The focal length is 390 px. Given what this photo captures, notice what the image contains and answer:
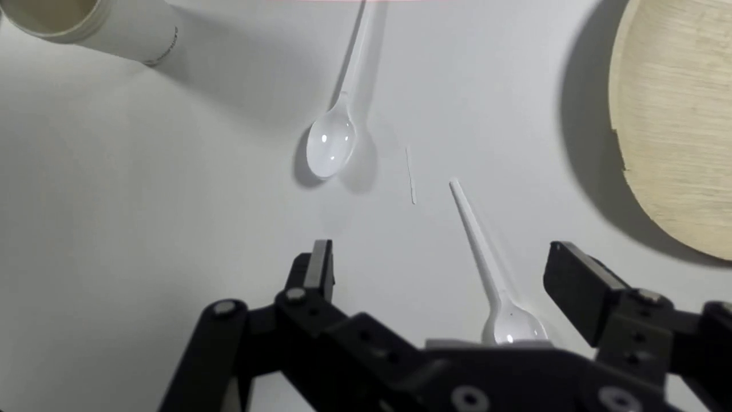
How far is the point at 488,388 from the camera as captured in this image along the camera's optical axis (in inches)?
2.88

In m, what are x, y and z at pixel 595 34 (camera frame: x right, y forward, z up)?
(0.178, 0.297, 0.130)

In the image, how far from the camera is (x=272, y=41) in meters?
0.326

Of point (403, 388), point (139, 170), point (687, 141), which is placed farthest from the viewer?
point (139, 170)

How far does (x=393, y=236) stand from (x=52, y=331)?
0.326 m

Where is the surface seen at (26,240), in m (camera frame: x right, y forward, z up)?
(-0.306, 0.360, -0.032)

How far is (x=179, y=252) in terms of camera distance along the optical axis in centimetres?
34.4

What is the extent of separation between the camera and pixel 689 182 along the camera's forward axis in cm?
29.3

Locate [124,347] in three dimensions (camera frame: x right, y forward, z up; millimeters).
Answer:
(-213, 354, -128)

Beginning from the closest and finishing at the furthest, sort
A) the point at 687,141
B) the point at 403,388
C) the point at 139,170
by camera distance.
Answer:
the point at 403,388 < the point at 687,141 < the point at 139,170

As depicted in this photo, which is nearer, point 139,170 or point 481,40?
point 481,40

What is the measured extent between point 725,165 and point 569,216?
4.49 inches

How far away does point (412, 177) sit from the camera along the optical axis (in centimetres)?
31.7

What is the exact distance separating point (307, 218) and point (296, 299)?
0.223 metres

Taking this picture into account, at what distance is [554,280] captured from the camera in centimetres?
15.4

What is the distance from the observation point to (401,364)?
0.081 m

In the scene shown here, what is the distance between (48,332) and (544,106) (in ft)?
1.564

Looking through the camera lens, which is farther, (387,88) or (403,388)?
(387,88)

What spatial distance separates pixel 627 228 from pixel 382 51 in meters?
0.236

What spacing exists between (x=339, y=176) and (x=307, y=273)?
0.202m

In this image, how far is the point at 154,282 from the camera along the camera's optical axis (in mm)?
348

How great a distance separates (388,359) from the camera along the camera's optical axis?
8.4cm

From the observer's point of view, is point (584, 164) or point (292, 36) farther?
point (292, 36)
